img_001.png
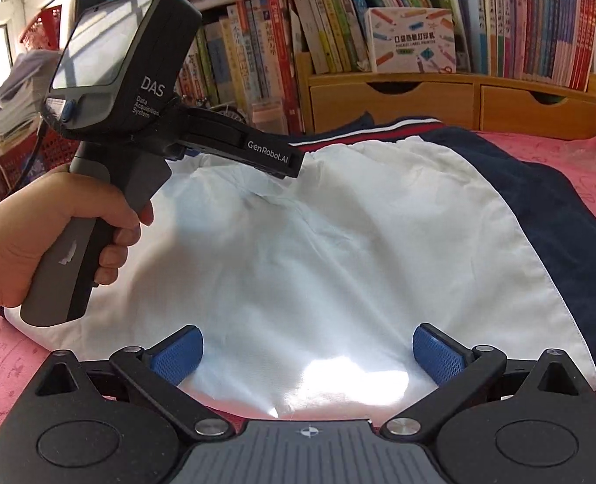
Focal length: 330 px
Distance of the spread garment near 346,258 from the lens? Roughly 18.7 centimetres
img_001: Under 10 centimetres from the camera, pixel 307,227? Nope
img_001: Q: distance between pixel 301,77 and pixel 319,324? Roughly 37.2 centimetres
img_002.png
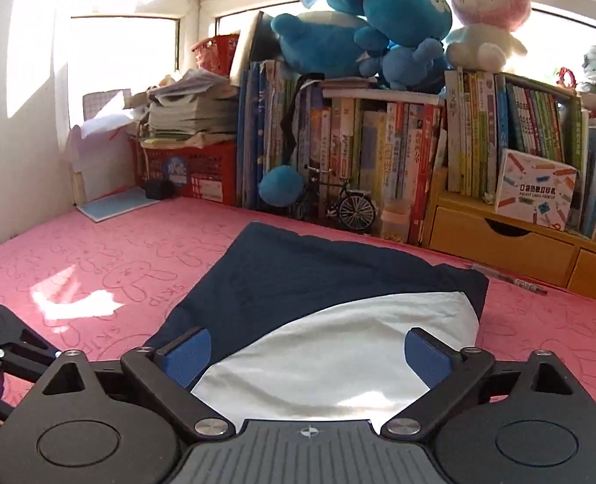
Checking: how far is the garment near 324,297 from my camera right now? Roughly 25.5 centimetres
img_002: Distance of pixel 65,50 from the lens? Roughly 53.2 centimetres
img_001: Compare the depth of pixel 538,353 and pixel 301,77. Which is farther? Pixel 301,77
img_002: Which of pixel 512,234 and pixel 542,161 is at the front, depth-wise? Pixel 542,161
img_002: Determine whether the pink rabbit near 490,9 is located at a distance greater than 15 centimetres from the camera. Yep
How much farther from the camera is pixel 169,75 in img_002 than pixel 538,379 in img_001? 68.0 centimetres
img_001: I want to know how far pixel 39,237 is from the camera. Roughly 12.2 centimetres
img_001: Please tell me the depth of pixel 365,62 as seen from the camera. Roughly 42.7 centimetres
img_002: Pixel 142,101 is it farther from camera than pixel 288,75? Yep
